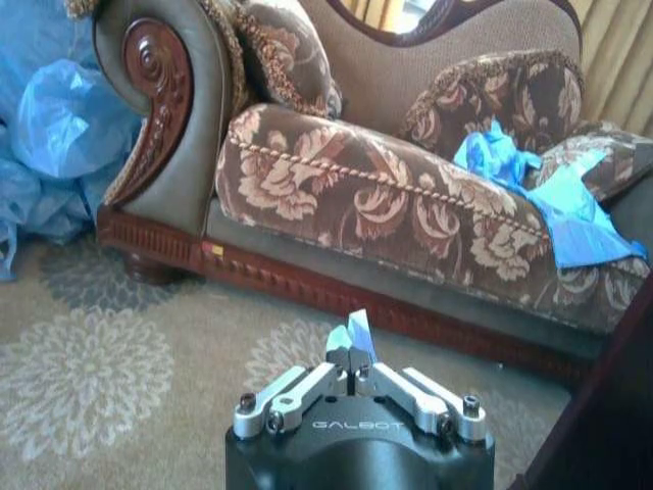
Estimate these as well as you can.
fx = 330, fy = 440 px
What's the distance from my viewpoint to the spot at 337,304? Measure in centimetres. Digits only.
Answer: 99.1
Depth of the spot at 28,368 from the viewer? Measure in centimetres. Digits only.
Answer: 67.4
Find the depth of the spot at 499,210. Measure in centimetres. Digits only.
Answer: 90.0
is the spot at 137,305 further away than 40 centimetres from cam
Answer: Yes.
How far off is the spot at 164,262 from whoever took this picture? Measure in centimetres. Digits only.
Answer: 90.7
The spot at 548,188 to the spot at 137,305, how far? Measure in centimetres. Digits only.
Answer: 139.6
